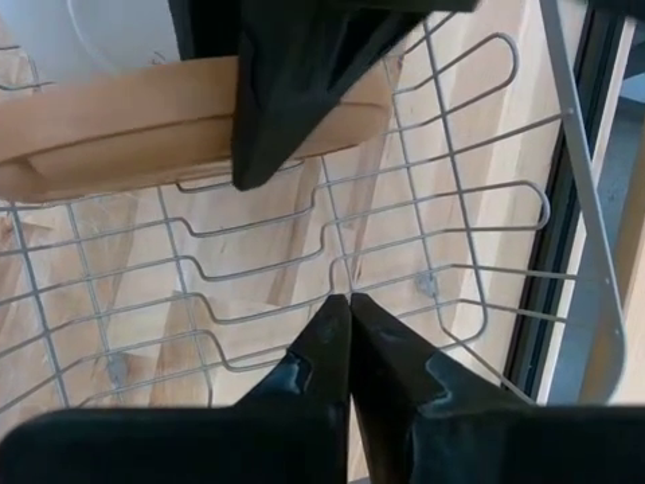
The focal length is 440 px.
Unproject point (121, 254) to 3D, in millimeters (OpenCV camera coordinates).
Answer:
(-148, 9, 312)

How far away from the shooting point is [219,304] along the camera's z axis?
32.5 cm

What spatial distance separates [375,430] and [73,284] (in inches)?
11.72

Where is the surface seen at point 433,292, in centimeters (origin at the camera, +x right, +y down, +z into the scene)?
(8.7, 4.0, 35.0)

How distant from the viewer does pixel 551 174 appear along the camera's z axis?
0.363m

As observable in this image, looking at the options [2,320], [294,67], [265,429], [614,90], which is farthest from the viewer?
[614,90]

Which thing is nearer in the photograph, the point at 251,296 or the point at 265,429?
the point at 265,429

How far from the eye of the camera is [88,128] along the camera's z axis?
112 millimetres

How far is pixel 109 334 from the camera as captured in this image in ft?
1.026

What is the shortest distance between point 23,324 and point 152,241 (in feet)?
0.361

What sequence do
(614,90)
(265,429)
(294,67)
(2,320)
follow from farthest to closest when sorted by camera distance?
(614,90) → (2,320) → (294,67) → (265,429)

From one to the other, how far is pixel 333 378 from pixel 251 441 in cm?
3.0

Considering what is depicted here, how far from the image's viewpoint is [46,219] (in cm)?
30.3

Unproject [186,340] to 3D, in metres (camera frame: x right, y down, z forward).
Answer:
(-0.103, 0.074, 0.322)

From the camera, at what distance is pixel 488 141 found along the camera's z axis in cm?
34.6

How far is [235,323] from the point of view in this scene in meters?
0.327

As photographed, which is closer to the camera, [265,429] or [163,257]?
[265,429]

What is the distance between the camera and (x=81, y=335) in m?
0.309

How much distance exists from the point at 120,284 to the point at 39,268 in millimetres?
58

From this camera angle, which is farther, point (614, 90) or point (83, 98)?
point (614, 90)

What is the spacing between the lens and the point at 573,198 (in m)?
0.357

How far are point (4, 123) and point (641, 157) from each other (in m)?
0.453

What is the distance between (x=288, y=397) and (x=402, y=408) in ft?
0.057
